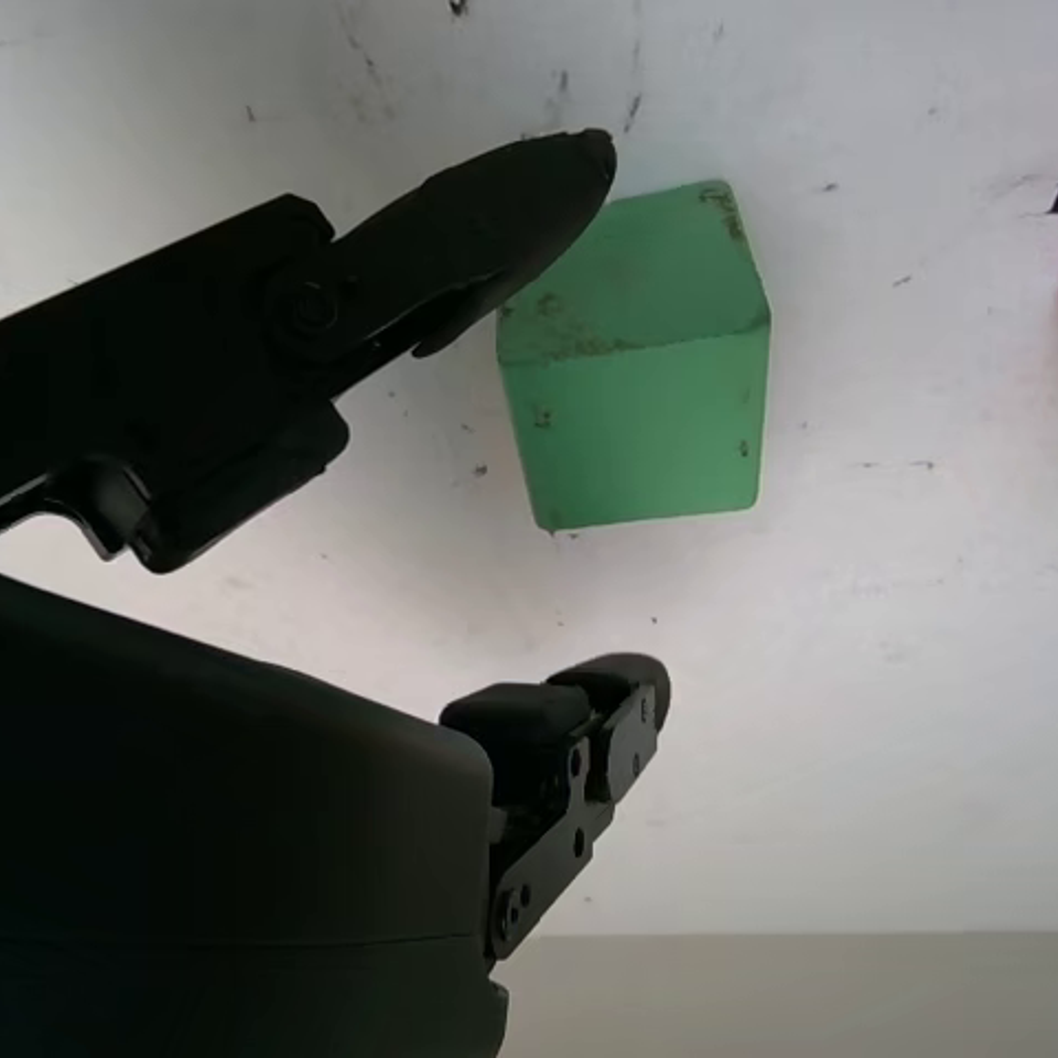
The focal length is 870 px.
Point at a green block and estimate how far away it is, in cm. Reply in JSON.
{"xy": [635, 347], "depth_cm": 15.0}
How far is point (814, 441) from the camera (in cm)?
22.8
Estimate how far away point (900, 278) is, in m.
0.188
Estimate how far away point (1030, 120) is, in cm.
16.0
